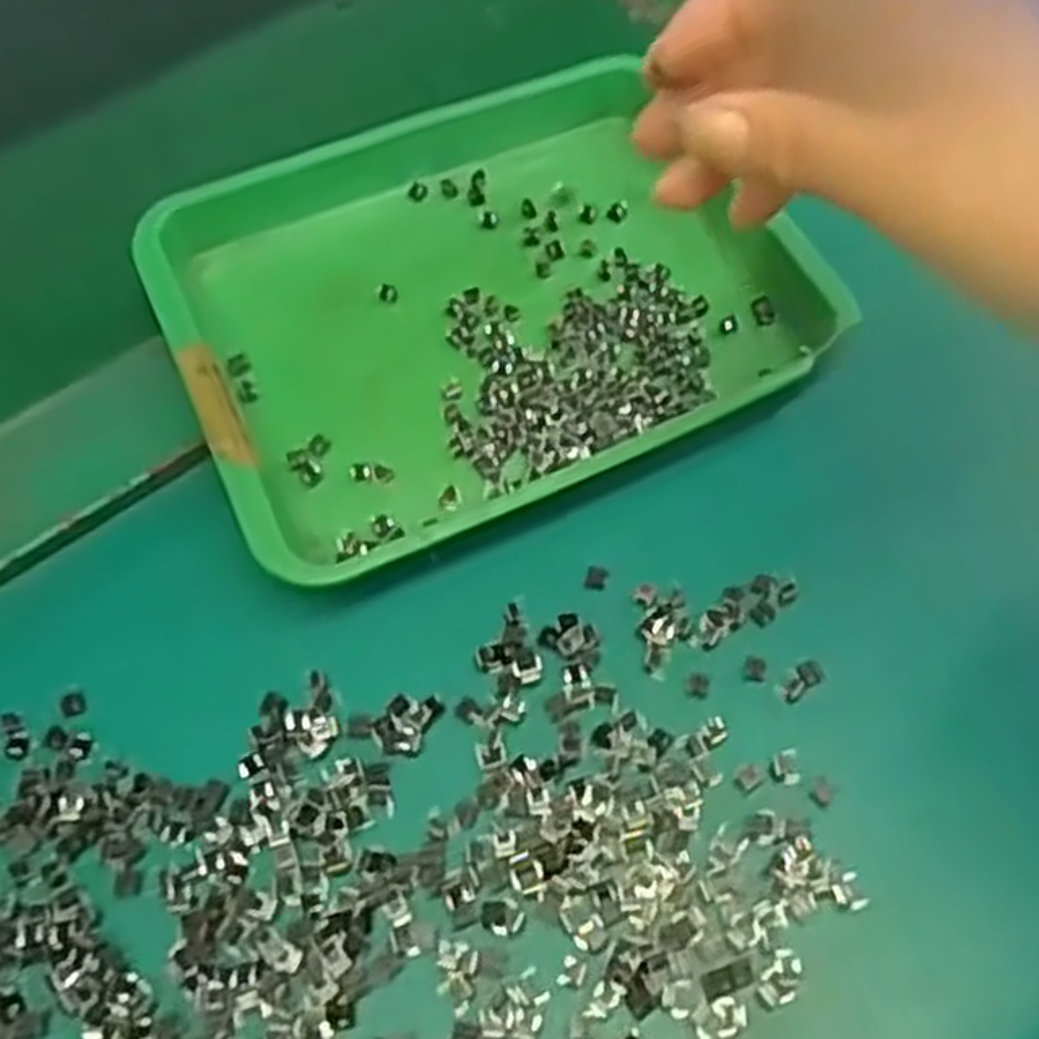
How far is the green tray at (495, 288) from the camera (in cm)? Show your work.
Edge pixels: (206, 448), (788, 219)
True span ≈ 22.5 cm
Span in the image = √((788 - 206)² + (448 - 219)²) = 625 px
Focal length ≈ 1100 px
Depth = focal length · true span / span in the image = 1100 · 22.5 / 625 = 39.6 cm
